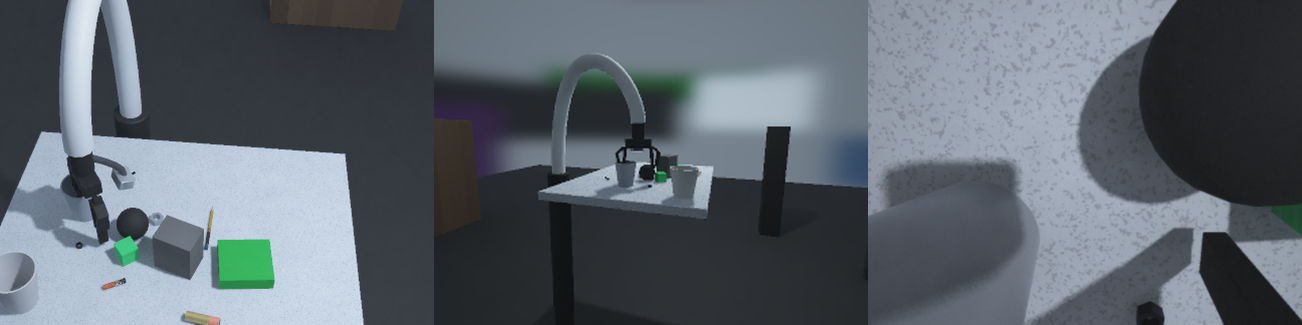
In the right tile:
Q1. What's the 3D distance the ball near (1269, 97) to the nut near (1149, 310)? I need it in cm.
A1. Approximately 11.9 cm.

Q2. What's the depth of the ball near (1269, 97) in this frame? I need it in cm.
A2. Roughly 4.8 cm.

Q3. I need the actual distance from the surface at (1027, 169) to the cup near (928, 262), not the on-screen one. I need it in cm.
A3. My estimate is 6.3 cm.

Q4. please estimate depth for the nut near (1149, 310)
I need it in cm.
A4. Its depth is about 13.2 cm.

